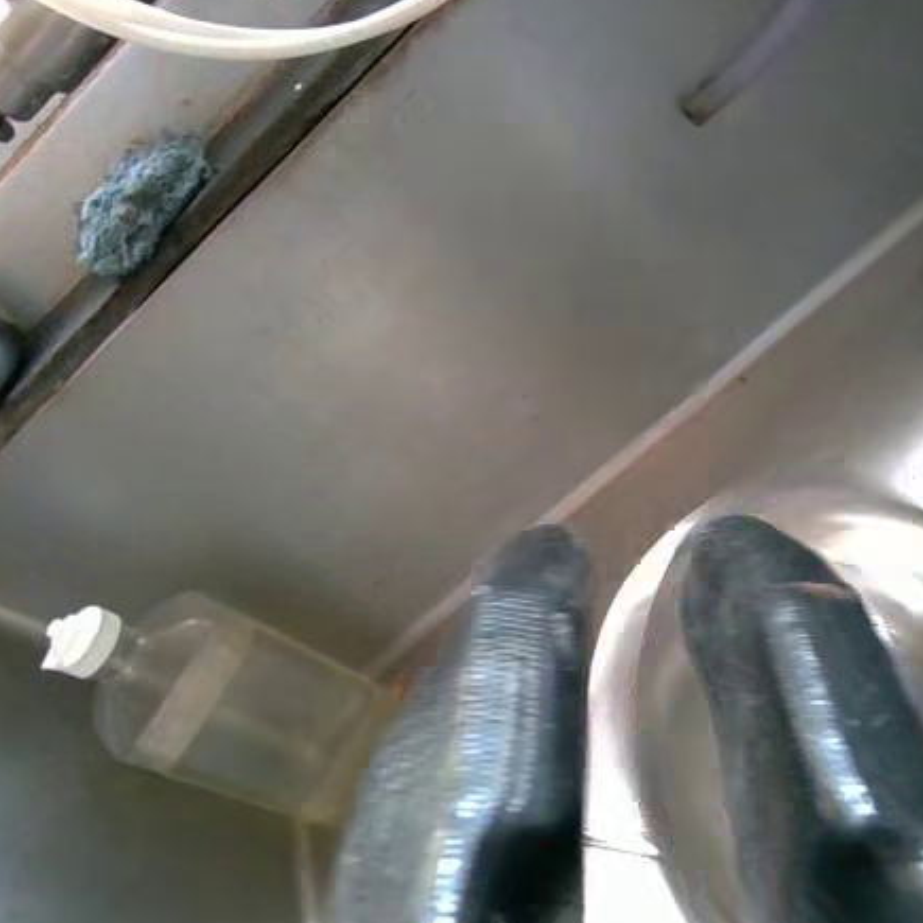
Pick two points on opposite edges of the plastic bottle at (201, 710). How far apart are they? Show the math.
Physical size: about 7.7 cm
Edge pixels: (179, 777), (234, 612)
Size in the image = sqrt((234 - 179)^2 + (777 - 612)^2) = 174 px
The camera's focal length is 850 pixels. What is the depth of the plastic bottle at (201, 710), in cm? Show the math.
Distance = focal length * physical size / size in the image = 850 * 7.7 / 174 = 37.6 cm
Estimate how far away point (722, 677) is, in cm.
7.9
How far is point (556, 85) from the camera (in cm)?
32.8
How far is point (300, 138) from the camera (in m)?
0.31
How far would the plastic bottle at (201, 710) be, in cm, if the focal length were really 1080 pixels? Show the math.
Distance = focal length * physical size / size in the image = 1080 * 7.7 / 174 = 47.8 cm
